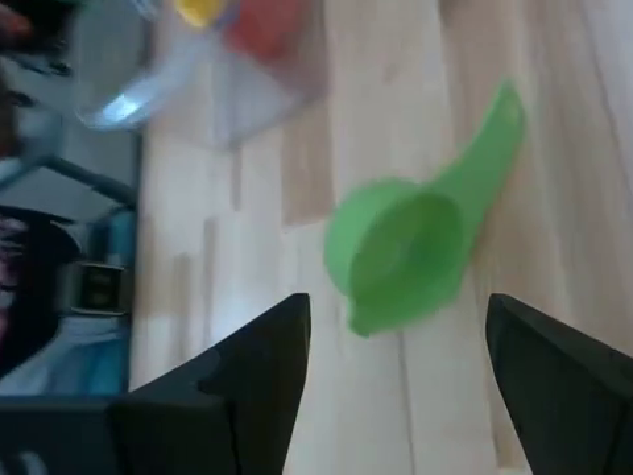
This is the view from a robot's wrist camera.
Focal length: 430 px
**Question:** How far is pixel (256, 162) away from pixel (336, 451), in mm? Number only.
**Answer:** 218

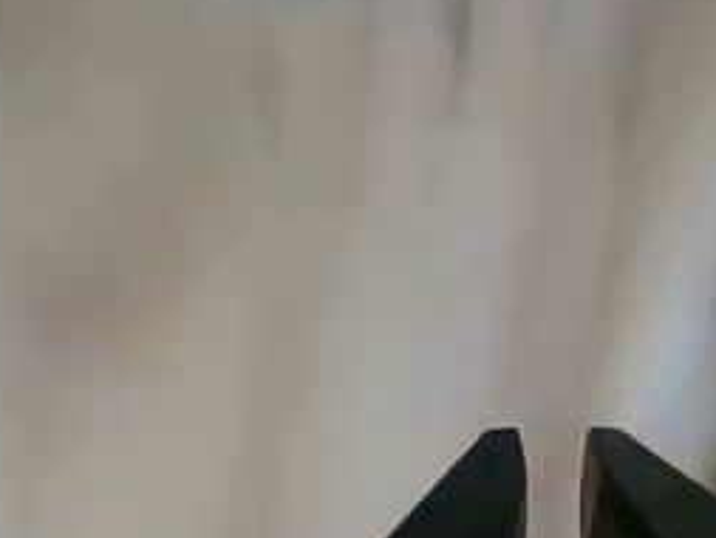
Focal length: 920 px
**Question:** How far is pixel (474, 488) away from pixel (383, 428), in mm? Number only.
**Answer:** 136

